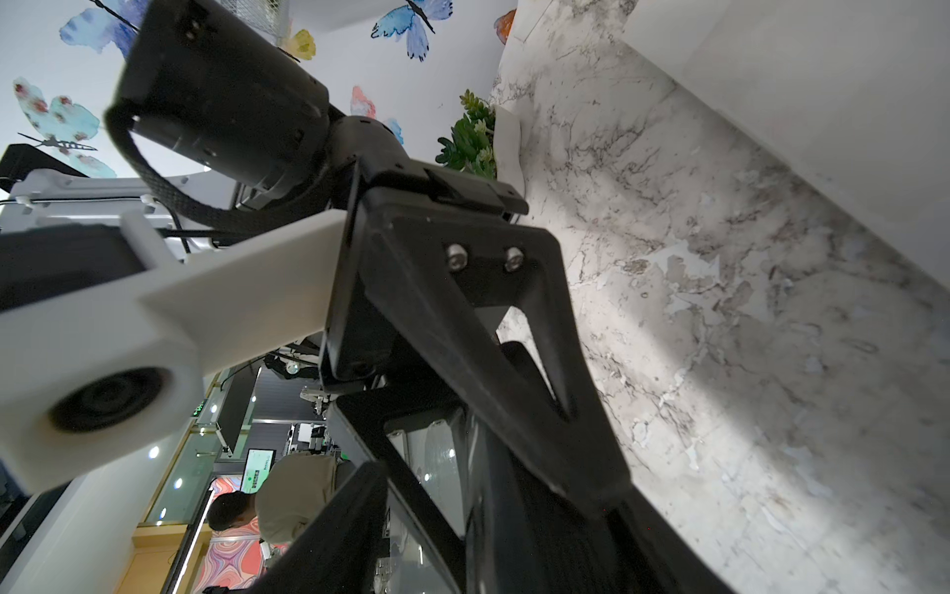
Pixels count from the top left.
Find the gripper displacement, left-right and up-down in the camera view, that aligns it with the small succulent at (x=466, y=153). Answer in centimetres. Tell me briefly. I'd say 1.5 cm to the left and 5.4 cm up.
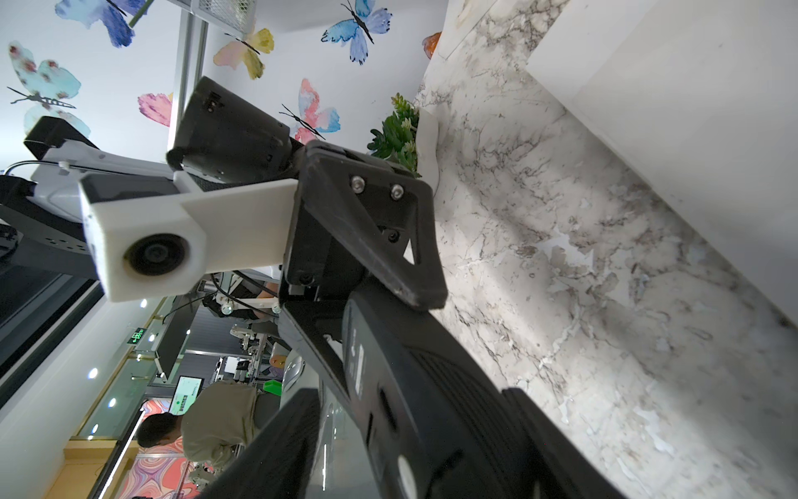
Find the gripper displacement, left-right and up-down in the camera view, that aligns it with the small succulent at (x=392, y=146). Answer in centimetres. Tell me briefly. I'd say 1.5 cm to the left and 3.3 cm up.
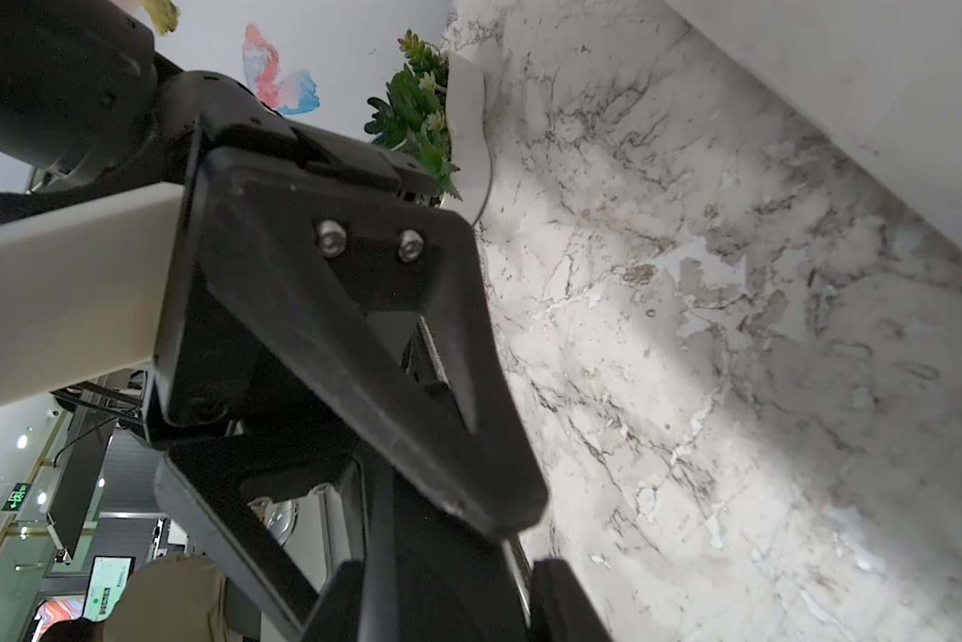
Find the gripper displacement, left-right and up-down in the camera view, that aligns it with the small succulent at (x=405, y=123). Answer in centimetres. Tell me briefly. I'd say 3.1 cm to the left and 4.5 cm up.
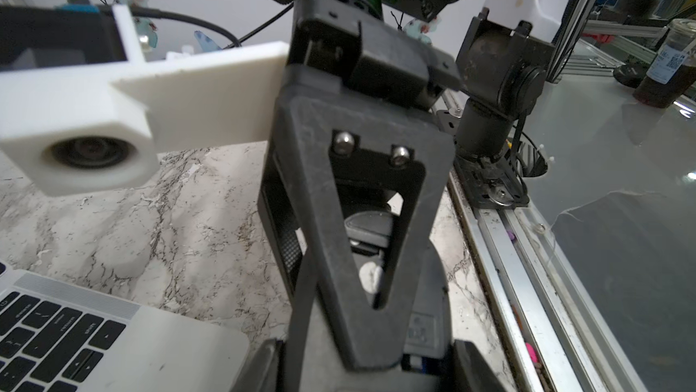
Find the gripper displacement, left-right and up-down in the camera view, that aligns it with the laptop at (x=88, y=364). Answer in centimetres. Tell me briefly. I'd say 18.6 cm to the left and 8.8 cm down.
